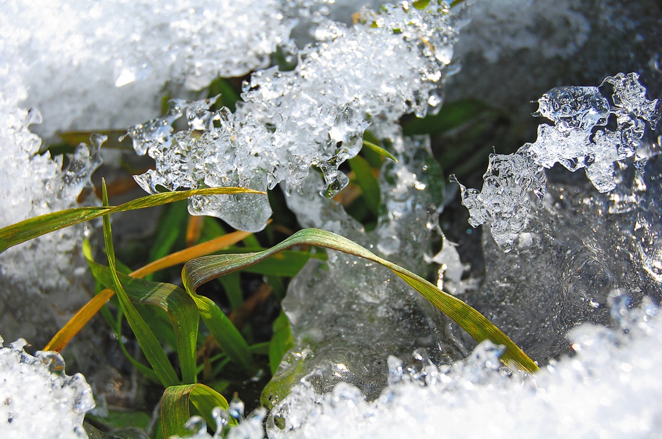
### please estimate depth for the curved grass blade seen at (x=351, y=247)
7.2 inches

### I want the one farther from the camera, the point at (x=374, y=28) or the point at (x=567, y=150).
the point at (x=374, y=28)

### If I'm looking through this camera, how far away is the point at (x=337, y=88)?
8.2 inches

### For this image, determine the depth of the point at (x=605, y=204).
8.2 inches

